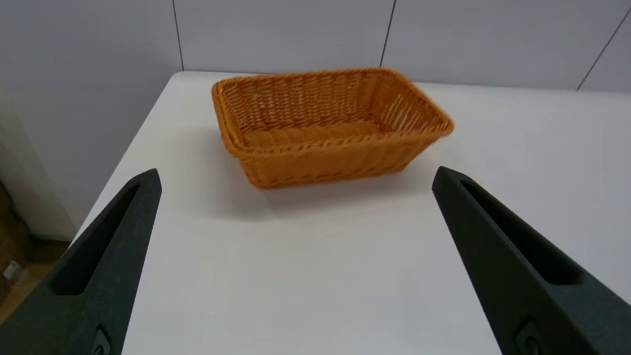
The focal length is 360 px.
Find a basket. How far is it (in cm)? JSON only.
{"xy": [326, 125], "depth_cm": 60.9}
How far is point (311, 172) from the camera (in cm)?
46.8
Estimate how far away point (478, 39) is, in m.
0.68
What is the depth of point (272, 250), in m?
0.42
